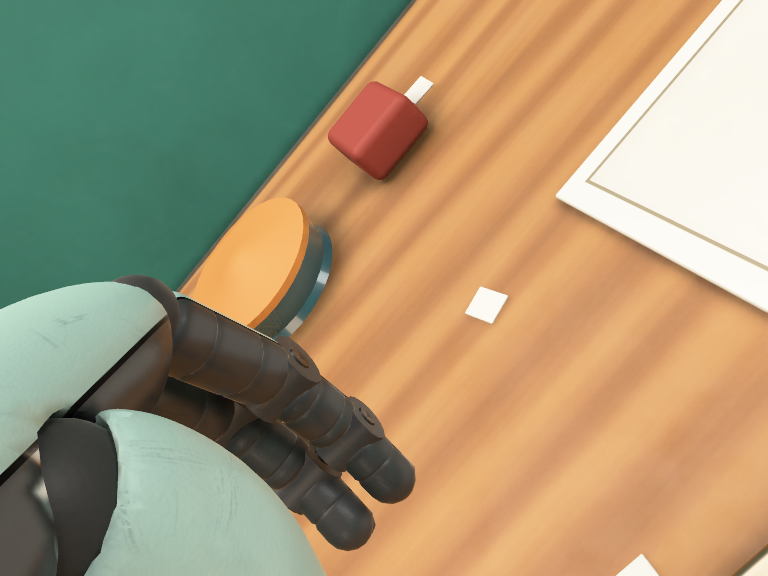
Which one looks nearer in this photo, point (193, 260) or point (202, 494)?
point (202, 494)

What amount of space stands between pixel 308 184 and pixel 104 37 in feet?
5.479

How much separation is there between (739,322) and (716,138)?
0.087 meters

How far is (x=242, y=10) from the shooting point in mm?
2029

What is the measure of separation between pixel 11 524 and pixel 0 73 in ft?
6.894

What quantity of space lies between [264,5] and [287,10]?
7.0 centimetres

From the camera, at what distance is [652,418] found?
25.7 cm

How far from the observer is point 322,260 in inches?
17.36

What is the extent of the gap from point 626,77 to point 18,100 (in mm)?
1921

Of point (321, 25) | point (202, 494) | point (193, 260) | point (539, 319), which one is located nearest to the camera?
point (202, 494)

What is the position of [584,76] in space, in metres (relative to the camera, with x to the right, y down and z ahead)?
(0.105, -0.111, 0.373)

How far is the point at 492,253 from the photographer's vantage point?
1.158 ft

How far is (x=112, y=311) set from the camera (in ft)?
0.320

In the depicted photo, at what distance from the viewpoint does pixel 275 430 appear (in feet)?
0.523

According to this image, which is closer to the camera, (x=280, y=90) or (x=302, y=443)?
(x=302, y=443)

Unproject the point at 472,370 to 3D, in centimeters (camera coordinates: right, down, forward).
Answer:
(4.0, 3.8, 32.4)

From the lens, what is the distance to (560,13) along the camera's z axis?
41.3cm

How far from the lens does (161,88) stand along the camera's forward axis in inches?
79.81

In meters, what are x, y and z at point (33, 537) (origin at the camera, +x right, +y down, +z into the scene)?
(-0.031, 0.022, 0.064)

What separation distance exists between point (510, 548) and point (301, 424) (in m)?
0.153

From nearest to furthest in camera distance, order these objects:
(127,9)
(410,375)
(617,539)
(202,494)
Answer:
(202,494)
(617,539)
(410,375)
(127,9)

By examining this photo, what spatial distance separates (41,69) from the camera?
1877mm

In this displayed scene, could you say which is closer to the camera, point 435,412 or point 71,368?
point 71,368
